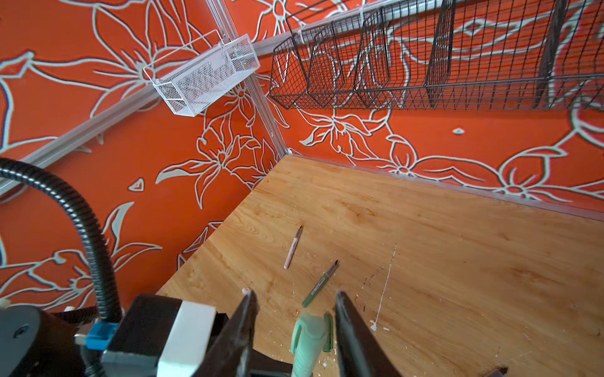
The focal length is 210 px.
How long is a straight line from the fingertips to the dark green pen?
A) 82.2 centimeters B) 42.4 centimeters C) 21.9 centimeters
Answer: B
